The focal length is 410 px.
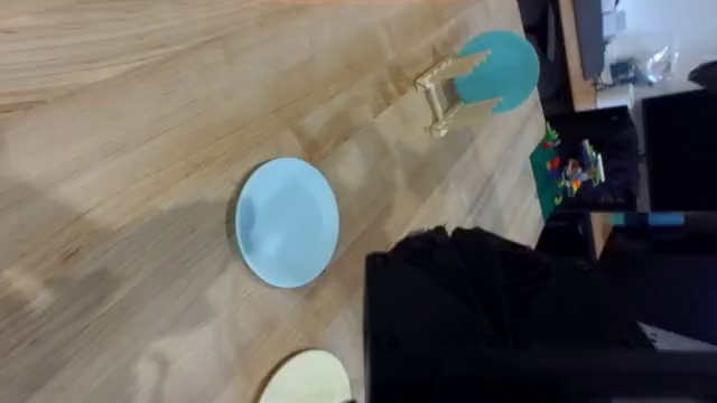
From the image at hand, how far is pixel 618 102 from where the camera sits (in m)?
2.005

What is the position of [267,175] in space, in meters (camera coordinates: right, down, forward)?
(-0.075, -0.026, 0.347)

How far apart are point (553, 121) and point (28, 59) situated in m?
1.724

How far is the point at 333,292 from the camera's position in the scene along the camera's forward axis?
0.406m

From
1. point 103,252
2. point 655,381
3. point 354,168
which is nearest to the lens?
point 655,381

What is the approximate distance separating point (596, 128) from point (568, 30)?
52.8 centimetres

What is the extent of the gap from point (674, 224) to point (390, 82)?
7.329 ft

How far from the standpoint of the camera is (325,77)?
0.415 meters

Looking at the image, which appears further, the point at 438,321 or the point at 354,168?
the point at 354,168

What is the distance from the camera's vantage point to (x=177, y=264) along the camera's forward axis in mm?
293

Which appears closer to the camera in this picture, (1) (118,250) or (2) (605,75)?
(1) (118,250)

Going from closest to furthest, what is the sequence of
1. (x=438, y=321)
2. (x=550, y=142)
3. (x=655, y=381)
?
(x=655, y=381) < (x=438, y=321) < (x=550, y=142)

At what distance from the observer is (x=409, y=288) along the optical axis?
0.486 feet

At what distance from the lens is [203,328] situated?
30.4 centimetres

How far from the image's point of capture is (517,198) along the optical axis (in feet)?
2.592

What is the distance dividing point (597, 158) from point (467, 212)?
442 millimetres

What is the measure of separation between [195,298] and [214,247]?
39 millimetres

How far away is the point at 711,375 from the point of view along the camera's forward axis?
0.101 metres

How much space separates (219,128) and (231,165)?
0.030 meters

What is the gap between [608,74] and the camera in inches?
79.45

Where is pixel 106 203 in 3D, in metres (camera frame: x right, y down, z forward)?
(-0.159, -0.002, 0.261)

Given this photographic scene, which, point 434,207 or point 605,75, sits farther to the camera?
point 605,75

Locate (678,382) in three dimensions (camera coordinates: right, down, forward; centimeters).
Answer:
(8.0, 4.4, 10.1)
